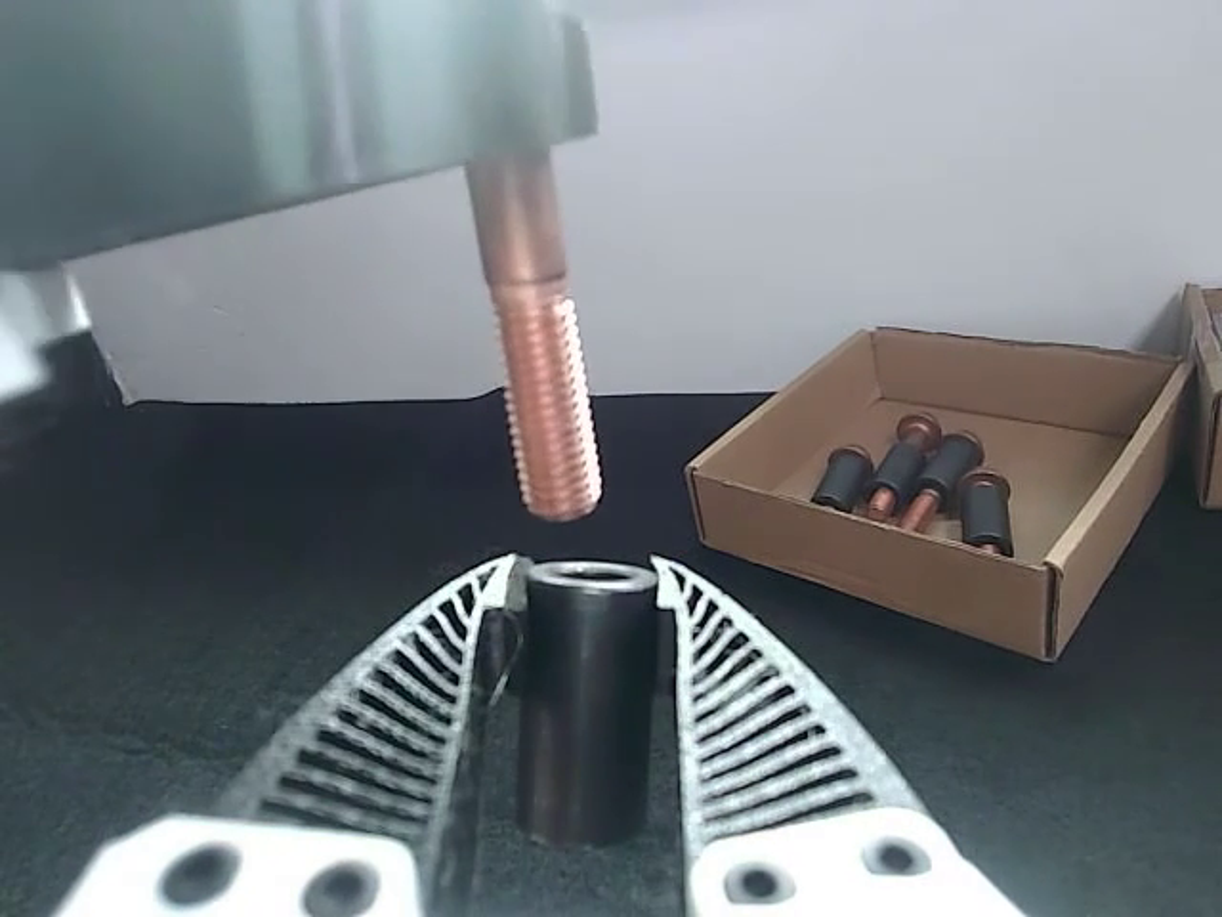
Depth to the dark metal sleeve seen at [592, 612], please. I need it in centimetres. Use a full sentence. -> Seen from the camera, the dark metal sleeve seen at [592, 612] lies at a depth of 12.1cm.
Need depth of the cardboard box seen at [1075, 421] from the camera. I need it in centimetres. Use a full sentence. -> Along the camera's viewing axis, the cardboard box seen at [1075, 421] is 40.3cm out.
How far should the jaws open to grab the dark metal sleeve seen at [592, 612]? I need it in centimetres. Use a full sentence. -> The dark metal sleeve seen at [592, 612] has a width of 1.9cm.
